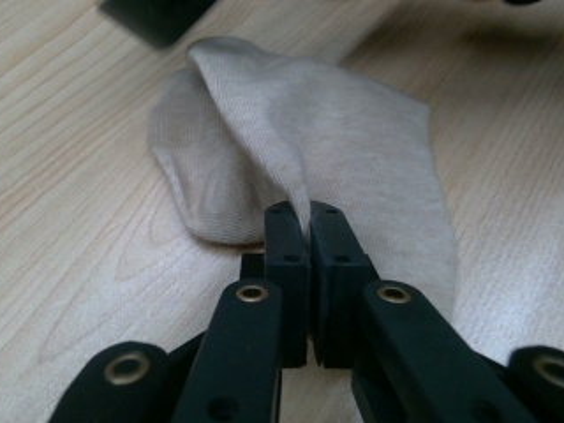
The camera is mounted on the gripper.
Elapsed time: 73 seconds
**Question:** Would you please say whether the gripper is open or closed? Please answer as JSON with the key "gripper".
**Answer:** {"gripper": "closed"}

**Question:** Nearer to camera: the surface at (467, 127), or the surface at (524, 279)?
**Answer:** surface at (524, 279)

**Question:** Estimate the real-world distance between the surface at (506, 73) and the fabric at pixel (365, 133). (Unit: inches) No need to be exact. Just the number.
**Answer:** 3

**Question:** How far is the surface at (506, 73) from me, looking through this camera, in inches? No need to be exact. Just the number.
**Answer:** 6

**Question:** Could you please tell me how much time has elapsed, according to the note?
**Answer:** 73 seconds

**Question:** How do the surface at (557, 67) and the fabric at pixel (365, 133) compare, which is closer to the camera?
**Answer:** fabric at pixel (365, 133)

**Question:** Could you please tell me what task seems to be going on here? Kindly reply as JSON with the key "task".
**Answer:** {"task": "picking up or handling a light grey piece of fabric that looks like a sock"}

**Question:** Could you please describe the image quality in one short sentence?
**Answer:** The picture is somewhat soft and grainy, with muted lighting.

